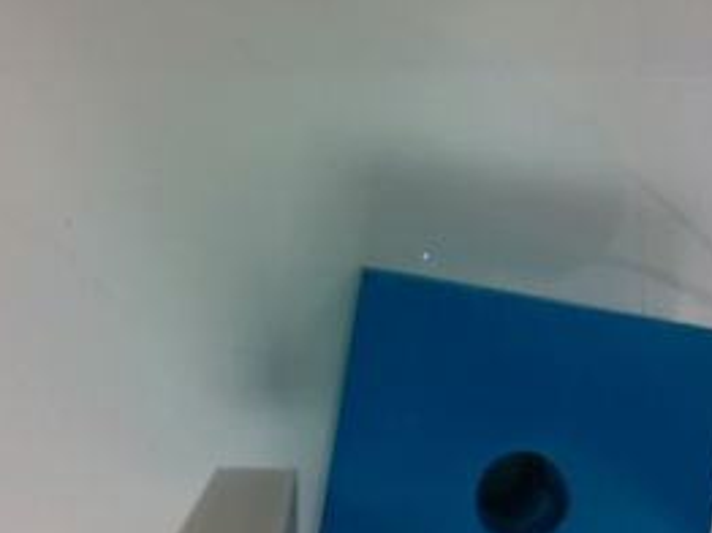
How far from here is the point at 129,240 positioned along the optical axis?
21.3 cm

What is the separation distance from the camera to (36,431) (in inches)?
8.42

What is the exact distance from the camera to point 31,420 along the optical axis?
0.214 meters

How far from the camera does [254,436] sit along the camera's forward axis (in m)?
0.217

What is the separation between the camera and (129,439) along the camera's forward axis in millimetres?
215
